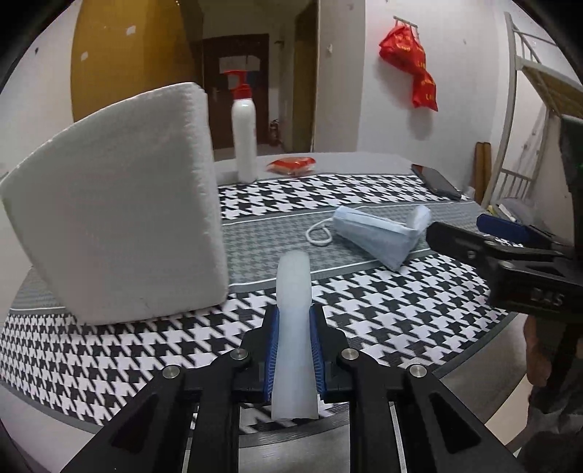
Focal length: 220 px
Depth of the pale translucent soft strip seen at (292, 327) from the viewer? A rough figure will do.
12 cm
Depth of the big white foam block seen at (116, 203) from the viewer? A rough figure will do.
10 cm
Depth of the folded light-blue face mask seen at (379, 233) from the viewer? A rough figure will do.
20 cm
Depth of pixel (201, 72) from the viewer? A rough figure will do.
240 cm
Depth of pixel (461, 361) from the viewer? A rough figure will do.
13 cm
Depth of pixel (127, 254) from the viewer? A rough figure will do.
12 cm
